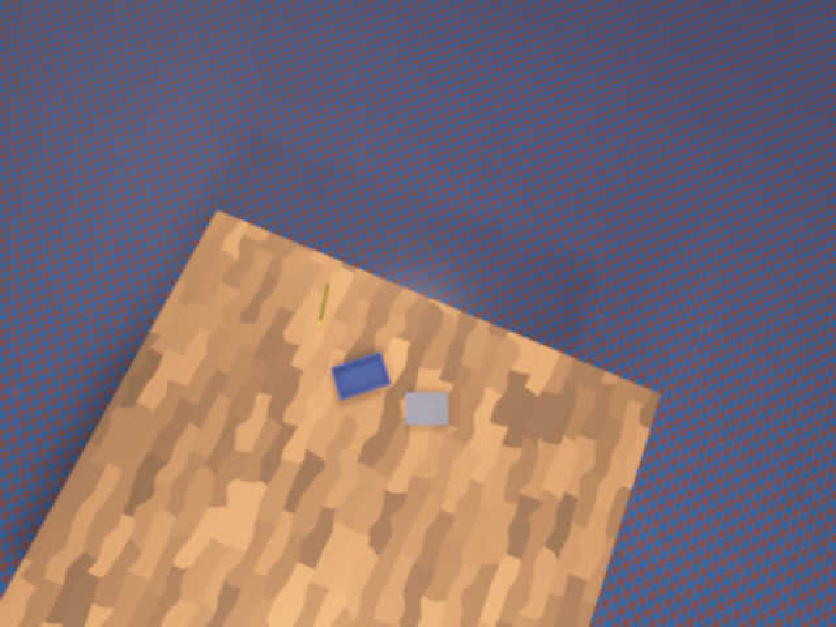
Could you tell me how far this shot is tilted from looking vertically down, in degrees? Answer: 13
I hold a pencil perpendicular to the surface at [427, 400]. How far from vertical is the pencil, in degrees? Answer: 0
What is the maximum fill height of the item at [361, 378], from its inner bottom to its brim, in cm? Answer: 1.0
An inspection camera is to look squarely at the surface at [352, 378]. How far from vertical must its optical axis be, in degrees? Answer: 0
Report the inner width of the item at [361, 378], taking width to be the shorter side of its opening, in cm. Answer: 6.1
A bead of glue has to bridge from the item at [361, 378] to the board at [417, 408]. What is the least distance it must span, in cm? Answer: 3.7
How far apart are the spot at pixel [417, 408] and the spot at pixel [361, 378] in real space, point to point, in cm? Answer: 13.9
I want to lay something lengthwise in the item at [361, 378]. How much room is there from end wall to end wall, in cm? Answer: 10.2
